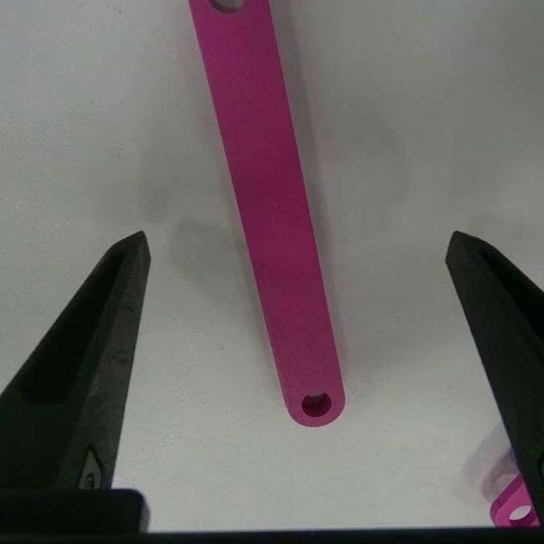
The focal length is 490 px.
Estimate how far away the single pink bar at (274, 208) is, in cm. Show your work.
Real size ~ 1.8 cm
Endpoints: (239, 216), (308, 201)
Size in the image = sqrt((308 - 239)**2 + (216 - 201)**2) = 71 px
Distance = focal length * real size / size in the image = 490 * 1.8 / 71 = 12.4 cm
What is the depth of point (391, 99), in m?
0.127
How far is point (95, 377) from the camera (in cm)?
8.0
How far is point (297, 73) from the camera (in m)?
0.124
